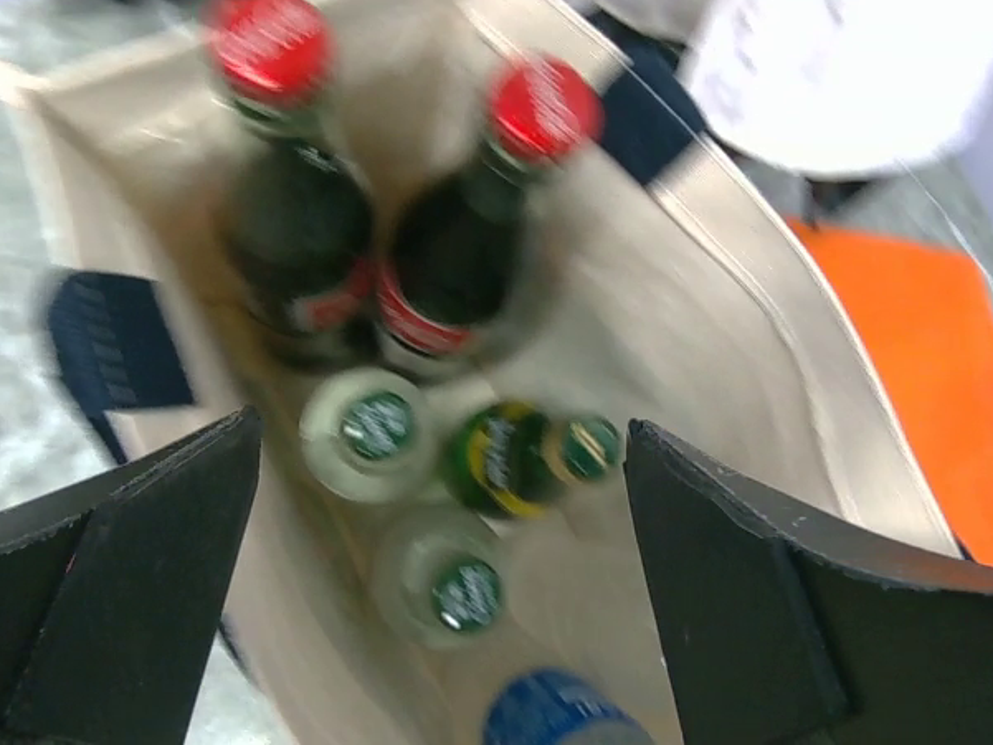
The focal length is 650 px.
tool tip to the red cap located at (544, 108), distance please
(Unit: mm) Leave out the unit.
80
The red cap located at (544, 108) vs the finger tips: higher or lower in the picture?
higher
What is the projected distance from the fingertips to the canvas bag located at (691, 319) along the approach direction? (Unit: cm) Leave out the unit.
8.3
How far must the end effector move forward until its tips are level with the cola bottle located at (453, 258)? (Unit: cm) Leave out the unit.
8.5
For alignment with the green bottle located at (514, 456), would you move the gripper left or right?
right
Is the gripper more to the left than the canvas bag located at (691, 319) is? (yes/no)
yes
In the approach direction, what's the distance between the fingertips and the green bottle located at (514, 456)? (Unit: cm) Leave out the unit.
6.7
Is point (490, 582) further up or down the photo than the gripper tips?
down
